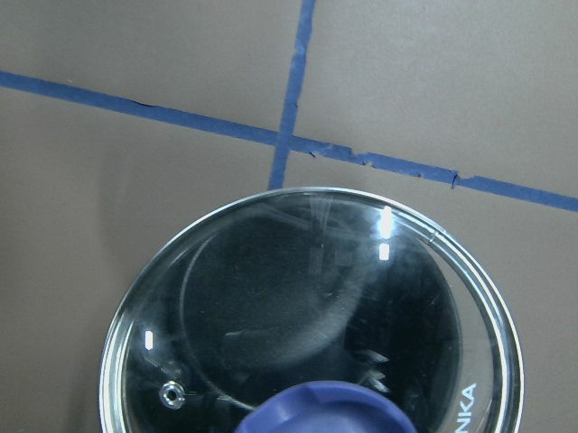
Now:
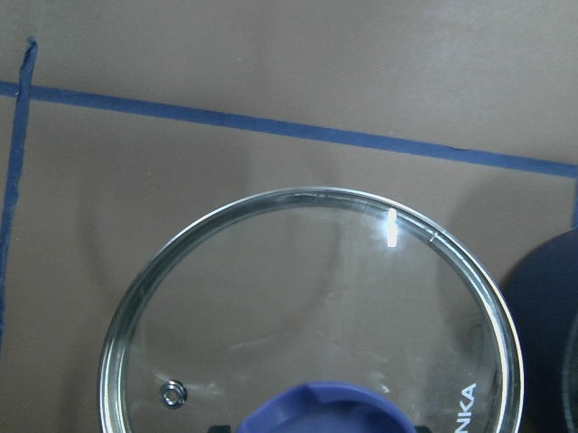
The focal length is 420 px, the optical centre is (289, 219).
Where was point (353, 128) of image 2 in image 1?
[27, 73]
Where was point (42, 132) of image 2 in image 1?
out of view
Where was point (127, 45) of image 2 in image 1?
out of view
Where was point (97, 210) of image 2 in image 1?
out of view
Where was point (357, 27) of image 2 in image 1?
out of view
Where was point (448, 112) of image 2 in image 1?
[134, 63]
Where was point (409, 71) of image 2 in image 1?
[92, 15]
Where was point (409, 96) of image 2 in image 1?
[91, 43]
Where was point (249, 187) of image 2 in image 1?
out of view
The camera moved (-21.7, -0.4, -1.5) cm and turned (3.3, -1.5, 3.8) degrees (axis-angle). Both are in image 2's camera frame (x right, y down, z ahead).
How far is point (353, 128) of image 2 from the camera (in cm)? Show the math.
Match in image 1: (27, 73)
Lens distortion: small
Without the rotation = (27, 73) rotated by (-3.3, 1.5, -3.8) degrees = (38, 118)
Shift in x = 38 - 353 = -315 px
Pixels from centre = 38 - 289 = -251 px
Depth = (focal length × move right - pixels from centre × move ahead) / shift = (420 × (-21.7) - (-251) × (-1.5)) / (-315) = (-9114 - 376.5) / (-315) = -9490.5 / (-315) = 30.1 cm
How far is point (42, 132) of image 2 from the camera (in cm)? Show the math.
Match in image 1: out of view, so can't triangulate
Depth by eye ≈ 29.0 cm
